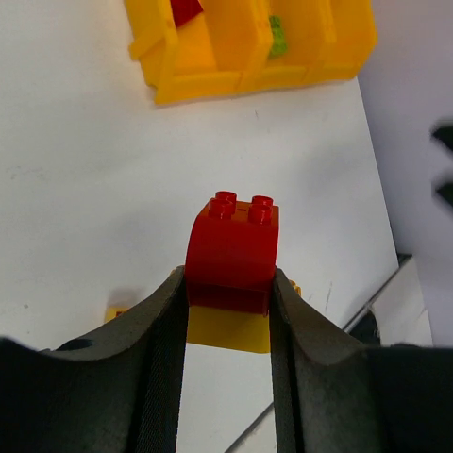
the small red plastic brick at 230,260 est. width	3 centimetres.
the small red plastic brick at 230,260 overall length	4 centimetres.
